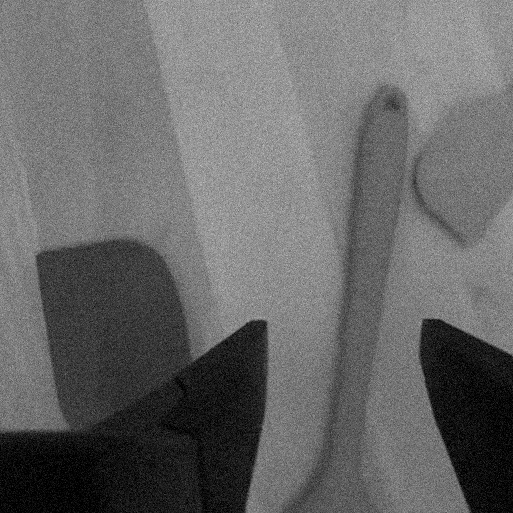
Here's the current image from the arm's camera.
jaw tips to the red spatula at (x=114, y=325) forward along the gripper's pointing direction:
1.0in
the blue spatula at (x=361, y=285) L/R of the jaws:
right
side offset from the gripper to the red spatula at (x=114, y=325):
2.6in to the left
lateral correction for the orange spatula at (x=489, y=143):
2.6in to the right
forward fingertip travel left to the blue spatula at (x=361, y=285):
2.0in
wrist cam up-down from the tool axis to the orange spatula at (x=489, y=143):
1.4in up
